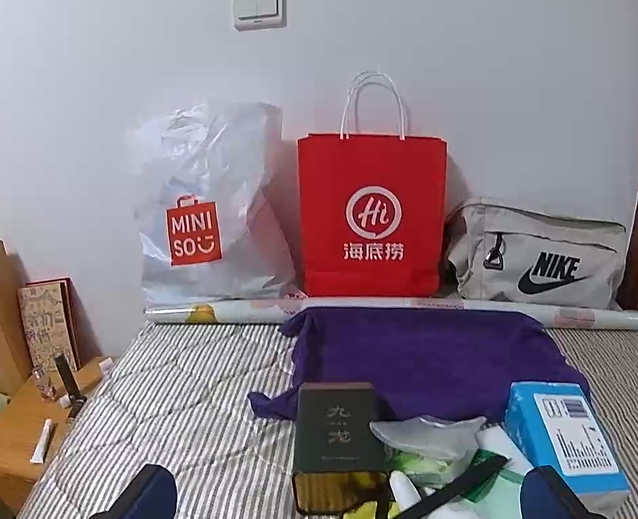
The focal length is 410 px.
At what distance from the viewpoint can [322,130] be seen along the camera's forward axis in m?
0.71

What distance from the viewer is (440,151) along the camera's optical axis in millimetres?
608

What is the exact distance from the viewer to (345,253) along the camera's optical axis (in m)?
0.67

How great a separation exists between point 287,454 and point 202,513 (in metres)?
0.11

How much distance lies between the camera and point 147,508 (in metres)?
0.08

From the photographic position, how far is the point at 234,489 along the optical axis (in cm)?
34.5

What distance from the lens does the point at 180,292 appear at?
0.64 m

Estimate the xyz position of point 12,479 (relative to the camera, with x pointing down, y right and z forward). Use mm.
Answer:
(361, -592, 532)

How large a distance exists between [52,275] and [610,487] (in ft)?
3.50

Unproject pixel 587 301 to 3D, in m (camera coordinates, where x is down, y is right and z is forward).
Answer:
(0.051, 0.463, 0.607)

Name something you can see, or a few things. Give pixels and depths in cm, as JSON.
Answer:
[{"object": "wooden nightstand", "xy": [20, 434], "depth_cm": 61.7}, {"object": "dark box", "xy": [332, 442], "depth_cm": 32.5}, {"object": "purple towel", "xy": [424, 357], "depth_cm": 53.2}, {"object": "white plastic bag", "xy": [201, 206], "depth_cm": 59.6}, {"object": "blue tissue pack", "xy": [569, 445], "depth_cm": 29.8}, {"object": "grey Nike bag", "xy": [542, 259], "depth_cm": 61.5}]

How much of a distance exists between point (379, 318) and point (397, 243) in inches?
5.27

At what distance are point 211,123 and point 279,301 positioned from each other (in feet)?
0.97

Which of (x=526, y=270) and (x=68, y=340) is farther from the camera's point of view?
(x=68, y=340)

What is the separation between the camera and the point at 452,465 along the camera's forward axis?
29.8 cm

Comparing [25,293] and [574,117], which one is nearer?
[574,117]

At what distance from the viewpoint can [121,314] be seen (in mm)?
854

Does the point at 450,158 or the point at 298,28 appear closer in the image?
the point at 298,28
